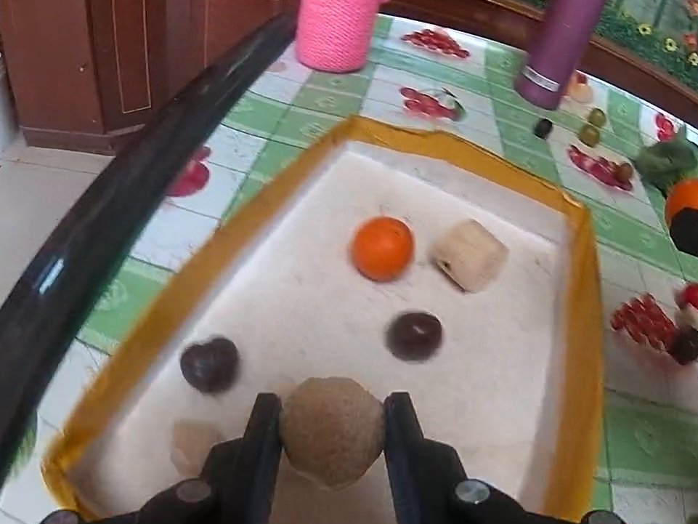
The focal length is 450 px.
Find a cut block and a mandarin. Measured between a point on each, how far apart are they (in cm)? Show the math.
Cut block: at (470, 254), depth ~ 23.8 cm
Mandarin: at (383, 248), depth ~ 23.5 cm
Difference across the image ~ 4.9 cm
Depth difference = 23.8 - 23.5 = 0.3 cm
Distance = sqrt(difference across the image**2 + depth difference**2) = sqrt(4.9**2 + 0.3**2) = 4.9 cm
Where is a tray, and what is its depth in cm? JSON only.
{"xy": [581, 292], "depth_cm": 23.4}
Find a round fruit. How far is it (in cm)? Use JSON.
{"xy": [332, 430], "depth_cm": 10.8}
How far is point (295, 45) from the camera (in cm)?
44.5
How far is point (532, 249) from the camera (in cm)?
29.4
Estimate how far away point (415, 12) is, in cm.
104.9
